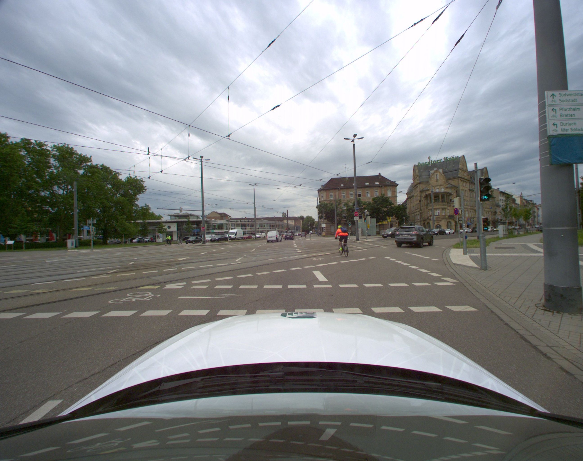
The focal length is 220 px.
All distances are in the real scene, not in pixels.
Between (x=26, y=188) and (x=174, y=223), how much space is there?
4275 cm

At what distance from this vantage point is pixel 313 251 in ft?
50.8

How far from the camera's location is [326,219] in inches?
2571

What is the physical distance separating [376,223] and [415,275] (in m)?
60.1

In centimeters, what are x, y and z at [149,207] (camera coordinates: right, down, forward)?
(-3849, -559, 5759)

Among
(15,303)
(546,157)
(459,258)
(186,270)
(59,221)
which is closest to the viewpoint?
(546,157)

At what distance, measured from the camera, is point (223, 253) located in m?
16.2

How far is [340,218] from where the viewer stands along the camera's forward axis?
71.7m

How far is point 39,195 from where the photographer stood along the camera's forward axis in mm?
36875

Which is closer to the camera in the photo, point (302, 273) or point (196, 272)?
point (302, 273)

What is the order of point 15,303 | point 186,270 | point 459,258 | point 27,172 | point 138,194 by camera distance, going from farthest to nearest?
point 138,194 > point 27,172 > point 459,258 > point 186,270 > point 15,303

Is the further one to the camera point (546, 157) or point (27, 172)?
point (27, 172)

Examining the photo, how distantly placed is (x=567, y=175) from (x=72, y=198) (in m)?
58.4

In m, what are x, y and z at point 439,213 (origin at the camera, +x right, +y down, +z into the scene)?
(43.38, -4.55, 65.76)

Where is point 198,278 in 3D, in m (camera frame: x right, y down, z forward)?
(-3.11, 1.55, 7.01)

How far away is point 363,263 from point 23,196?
5375 cm

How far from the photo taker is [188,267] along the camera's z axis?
9.53 m

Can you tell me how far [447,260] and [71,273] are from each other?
641 inches

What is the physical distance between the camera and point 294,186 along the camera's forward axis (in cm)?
1966

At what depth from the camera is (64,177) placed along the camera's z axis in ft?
128

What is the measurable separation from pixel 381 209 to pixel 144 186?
65.0 meters

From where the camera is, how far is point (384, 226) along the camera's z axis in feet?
228
